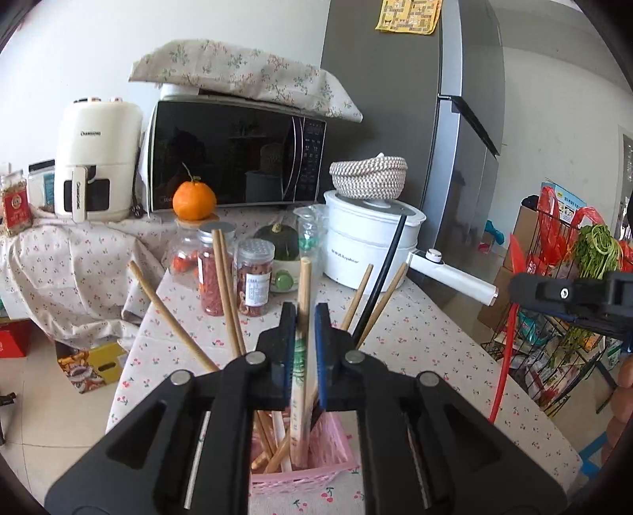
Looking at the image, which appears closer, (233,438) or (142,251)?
(233,438)

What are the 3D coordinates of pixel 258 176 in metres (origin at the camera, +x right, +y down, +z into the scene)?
(-0.115, -0.177, 0.570)

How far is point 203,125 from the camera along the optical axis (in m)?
0.436

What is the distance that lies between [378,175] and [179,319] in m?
0.446

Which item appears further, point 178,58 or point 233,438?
point 178,58

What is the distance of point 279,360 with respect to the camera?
78 millimetres

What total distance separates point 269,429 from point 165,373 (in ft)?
0.586

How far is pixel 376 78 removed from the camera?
2.081 ft

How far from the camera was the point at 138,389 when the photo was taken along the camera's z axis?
0.682 ft

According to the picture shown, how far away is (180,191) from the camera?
38.6cm

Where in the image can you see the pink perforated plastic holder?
[316, 463]

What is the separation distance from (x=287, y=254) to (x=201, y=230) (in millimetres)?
182

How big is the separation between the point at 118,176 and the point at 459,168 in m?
0.873

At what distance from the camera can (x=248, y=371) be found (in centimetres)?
7.0

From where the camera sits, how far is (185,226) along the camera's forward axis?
39.9 centimetres

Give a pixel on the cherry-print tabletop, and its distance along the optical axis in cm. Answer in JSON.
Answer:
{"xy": [434, 337], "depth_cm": 38.6}

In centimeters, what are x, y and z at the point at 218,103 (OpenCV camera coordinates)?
(-18.7, -31.3, 43.3)

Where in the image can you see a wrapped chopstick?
(304, 337)

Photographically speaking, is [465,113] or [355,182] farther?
[465,113]

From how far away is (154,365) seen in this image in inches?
9.84
